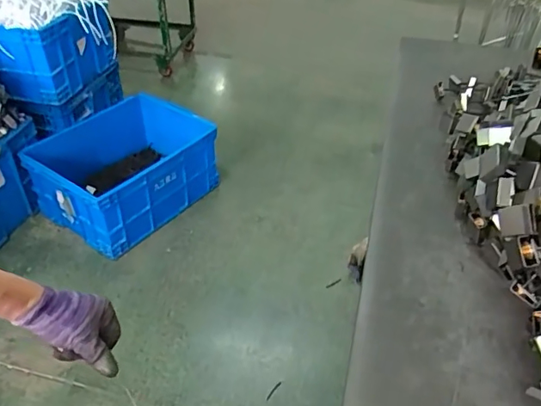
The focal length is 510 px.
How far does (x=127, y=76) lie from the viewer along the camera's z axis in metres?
2.559

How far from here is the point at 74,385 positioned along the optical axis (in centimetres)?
131.4

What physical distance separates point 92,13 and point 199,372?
4.013ft

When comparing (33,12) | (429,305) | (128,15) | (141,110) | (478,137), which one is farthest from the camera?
(128,15)

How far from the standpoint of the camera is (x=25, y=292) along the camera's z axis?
0.535m

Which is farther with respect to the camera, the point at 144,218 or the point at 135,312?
the point at 144,218

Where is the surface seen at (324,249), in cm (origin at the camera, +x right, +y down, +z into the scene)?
(17.9, 15.2, 166.3)

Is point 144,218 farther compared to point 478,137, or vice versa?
point 144,218

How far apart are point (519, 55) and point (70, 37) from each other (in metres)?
1.348

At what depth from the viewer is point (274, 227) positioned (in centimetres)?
176.4

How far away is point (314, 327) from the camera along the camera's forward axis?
1.449 metres

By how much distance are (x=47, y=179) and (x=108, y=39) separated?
577 mm

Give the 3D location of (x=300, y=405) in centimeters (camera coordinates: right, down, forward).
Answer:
(7.6, 50.7, 126.8)

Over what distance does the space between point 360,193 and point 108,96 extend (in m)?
1.024

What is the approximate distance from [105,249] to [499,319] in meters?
1.333

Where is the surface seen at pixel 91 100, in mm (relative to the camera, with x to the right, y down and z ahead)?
(-645, -371, 1850)

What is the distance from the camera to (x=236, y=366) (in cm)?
135.5

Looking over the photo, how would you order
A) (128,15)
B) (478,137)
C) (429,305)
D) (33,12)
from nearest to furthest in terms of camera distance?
(429,305) → (478,137) → (33,12) → (128,15)

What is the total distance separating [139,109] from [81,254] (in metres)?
0.603

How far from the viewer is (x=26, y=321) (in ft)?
1.854

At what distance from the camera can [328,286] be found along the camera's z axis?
1555 millimetres

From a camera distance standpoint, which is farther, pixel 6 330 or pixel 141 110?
pixel 141 110

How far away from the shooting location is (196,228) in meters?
1.766
